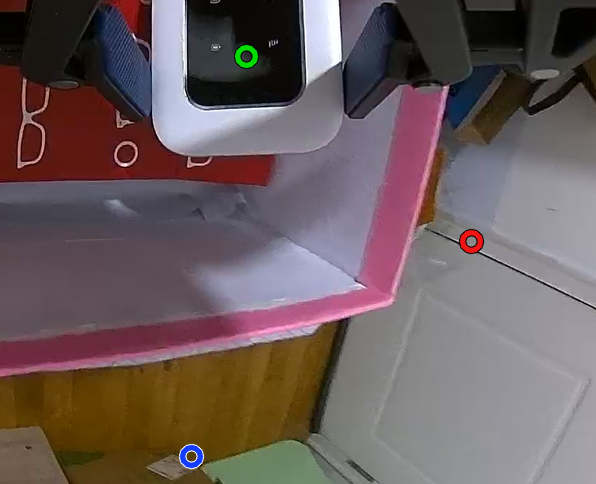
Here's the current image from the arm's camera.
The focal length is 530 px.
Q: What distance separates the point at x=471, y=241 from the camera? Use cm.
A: 124.8 cm.
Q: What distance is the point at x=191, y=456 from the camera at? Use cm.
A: 137.0 cm.
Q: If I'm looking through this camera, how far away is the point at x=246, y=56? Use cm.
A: 12.4 cm.
